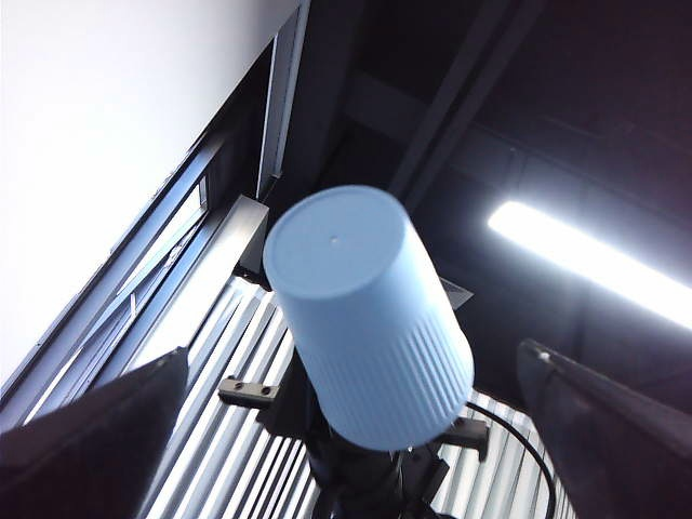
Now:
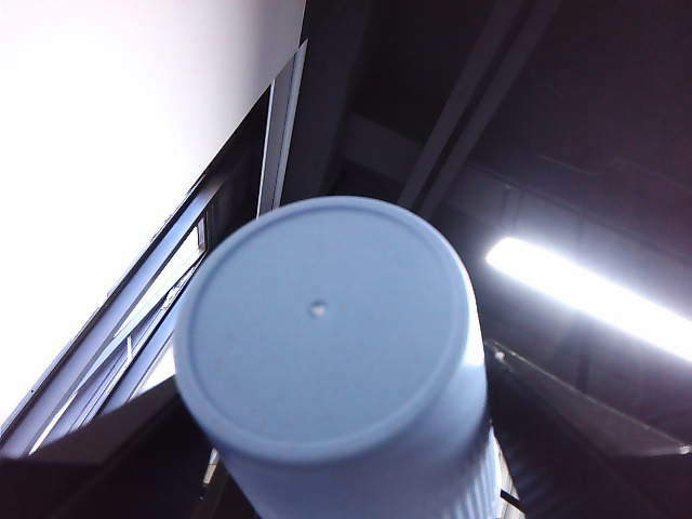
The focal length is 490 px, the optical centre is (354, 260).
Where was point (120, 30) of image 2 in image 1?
out of view
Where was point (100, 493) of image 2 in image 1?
on the gripper
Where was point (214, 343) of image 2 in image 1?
moved
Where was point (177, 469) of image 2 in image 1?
on the gripper
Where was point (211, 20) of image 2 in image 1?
out of view
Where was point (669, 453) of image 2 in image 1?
on the gripper
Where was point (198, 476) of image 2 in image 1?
on the gripper
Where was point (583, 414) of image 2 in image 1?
on the gripper
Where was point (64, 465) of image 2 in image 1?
on the gripper
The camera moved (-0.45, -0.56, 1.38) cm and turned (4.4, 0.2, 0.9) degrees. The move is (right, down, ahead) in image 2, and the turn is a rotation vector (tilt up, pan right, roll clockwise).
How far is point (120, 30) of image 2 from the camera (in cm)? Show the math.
Same point in image 1: out of view, so can't triangulate
Depth ≈ 109.7 cm
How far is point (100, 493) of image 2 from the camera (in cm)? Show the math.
Same point in image 1: it moves with the camera, so can't triangulate
Depth ≈ 7.5 cm
